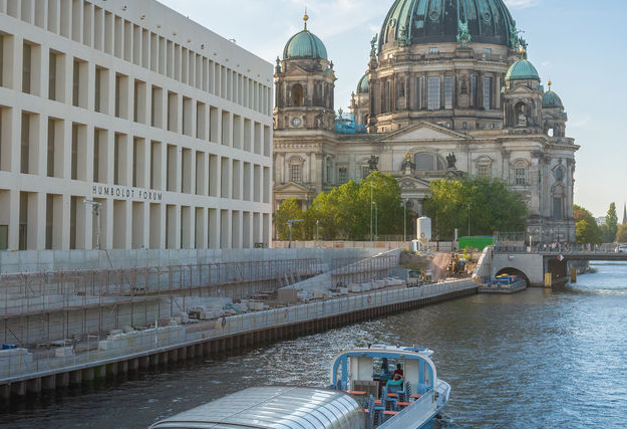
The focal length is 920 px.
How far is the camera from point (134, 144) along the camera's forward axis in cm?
7092

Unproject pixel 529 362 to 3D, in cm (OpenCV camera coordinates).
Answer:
(1249, 855, 5281)

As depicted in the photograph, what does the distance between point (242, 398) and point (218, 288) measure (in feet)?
154

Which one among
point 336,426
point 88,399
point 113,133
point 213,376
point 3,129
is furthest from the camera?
point 113,133

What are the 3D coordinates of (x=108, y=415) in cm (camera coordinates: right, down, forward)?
(-786, 773, 3579)

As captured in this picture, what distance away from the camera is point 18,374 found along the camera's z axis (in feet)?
125

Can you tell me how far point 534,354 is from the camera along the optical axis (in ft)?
185

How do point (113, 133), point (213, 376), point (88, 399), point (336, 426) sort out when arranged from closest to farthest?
point (336, 426)
point (88, 399)
point (213, 376)
point (113, 133)

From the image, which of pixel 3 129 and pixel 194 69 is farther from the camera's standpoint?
pixel 194 69

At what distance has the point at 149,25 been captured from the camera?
71.4m

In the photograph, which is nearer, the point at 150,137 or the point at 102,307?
the point at 102,307

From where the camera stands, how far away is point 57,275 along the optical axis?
172 feet

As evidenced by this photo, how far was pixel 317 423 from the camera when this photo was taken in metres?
23.5

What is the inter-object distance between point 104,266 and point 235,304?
11927mm

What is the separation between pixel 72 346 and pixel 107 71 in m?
27.3

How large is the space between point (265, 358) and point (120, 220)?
67.5 feet

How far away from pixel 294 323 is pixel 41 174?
20.0 m

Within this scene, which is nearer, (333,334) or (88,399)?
(88,399)

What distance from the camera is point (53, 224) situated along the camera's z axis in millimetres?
61744

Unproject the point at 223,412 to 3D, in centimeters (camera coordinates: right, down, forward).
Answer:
(-222, 488, 2282)

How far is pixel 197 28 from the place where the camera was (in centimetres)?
7889

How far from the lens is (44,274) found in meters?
50.7

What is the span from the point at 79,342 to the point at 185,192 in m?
31.9
